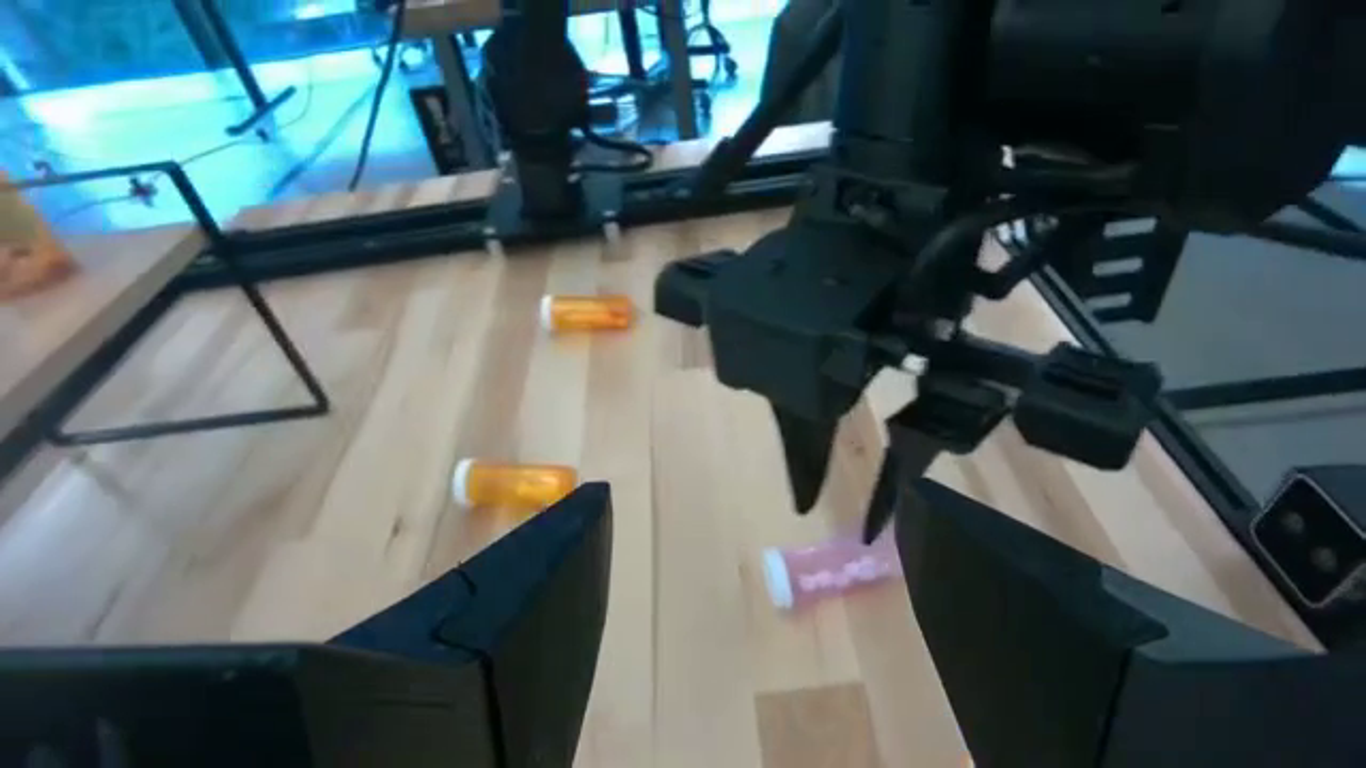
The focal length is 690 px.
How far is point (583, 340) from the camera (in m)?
0.51
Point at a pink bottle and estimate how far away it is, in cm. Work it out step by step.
Pixel: (818, 572)
Edges: (828, 542), (836, 594)
Span in pixels = √((836 − 828)² + (594 − 542)²) = 53 px
True span ≈ 2.7 cm
Distance from the camera = focal length × true span / span in pixels = 690 × 2.7 / 53 = 35.2 cm
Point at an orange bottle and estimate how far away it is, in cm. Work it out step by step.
Pixel: (570, 312)
Edges: (541, 313), (632, 313)
Span in pixels = 632 − 541 = 91 px
True span ≈ 6.7 cm
Distance from the camera = focal length × true span / span in pixels = 690 × 6.7 / 91 = 50.8 cm
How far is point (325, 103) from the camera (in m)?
3.73
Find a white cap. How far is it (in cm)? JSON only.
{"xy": [775, 566], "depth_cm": 34.1}
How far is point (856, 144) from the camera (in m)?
0.22
